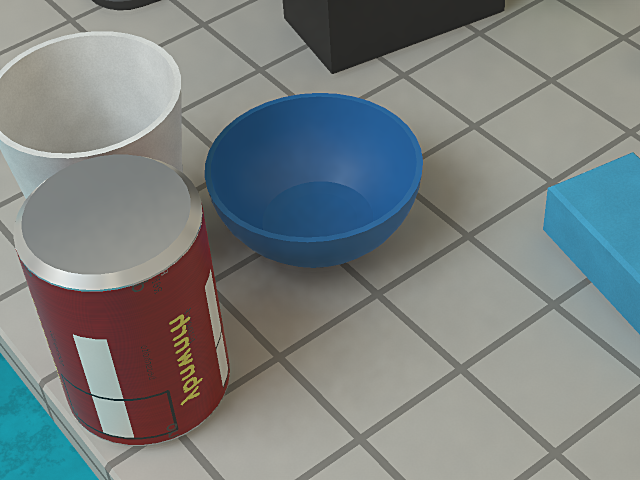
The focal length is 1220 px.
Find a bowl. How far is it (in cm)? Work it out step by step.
Location: (314, 178)
Opposite edges: (205, 180), (420, 180)
Size in the image = 420 - 205 = 215 px
True size ≈ 10.2 cm
Distance from the camera = focal length · true size / size in the image = 1220 · 10.2 / 215 = 57.9 cm
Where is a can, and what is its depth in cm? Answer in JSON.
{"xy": [126, 296], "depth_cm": 45.8}
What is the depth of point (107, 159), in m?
0.50
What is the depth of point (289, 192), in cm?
63.0
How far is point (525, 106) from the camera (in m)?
0.67
